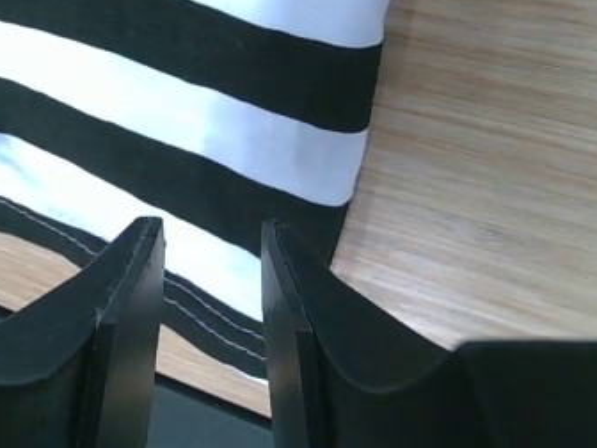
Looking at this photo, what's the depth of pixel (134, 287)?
10.2 cm.
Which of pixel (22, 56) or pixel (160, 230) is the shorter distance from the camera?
Pixel (160, 230).
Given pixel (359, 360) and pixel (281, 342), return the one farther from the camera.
Pixel (281, 342).
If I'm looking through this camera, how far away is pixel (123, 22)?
15.4 cm.
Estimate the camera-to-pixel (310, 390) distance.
7.6 cm.
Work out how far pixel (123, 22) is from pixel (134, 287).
7.8 cm.
